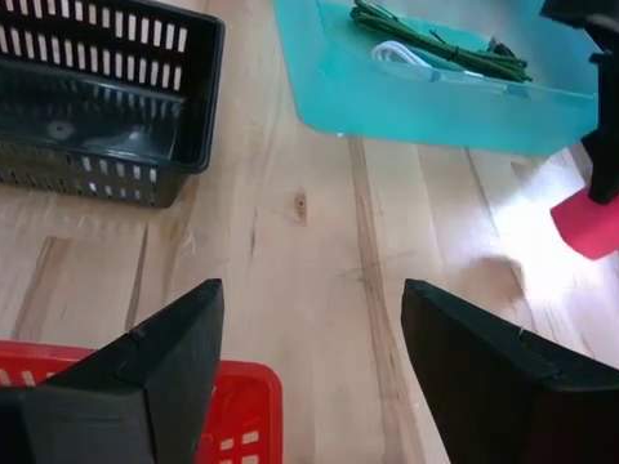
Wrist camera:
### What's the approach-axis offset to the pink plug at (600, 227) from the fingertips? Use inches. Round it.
Measured along the approach axis, the fingertips are short of the pink plug at (600, 227) by 5 in.

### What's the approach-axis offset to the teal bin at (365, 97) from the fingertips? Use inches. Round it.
Measured along the approach axis, the fingertips are short of the teal bin at (365, 97) by 7 in.

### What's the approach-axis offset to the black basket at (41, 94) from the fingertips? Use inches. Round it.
Measured along the approach axis, the fingertips are short of the black basket at (41, 94) by 6 in.

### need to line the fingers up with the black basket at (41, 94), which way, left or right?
With the gripper as reference, the black basket at (41, 94) sits to the left.

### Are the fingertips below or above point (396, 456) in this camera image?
In the camera image, the fingertips are above point (396, 456).

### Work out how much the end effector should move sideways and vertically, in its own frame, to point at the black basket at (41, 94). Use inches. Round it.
To line the gripper up with the black basket at (41, 94) in its own frame, it should move 6 in left and 2 in up.

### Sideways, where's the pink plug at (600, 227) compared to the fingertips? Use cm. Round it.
To line the gripper up with the pink plug at (600, 227), it needs to move 17 cm right.

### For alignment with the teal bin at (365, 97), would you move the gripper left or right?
Relative to the gripper, the teal bin at (365, 97) is on the right.

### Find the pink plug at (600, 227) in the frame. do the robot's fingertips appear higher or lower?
In the frame, the robot's fingertips appear lower than the pink plug at (600, 227).

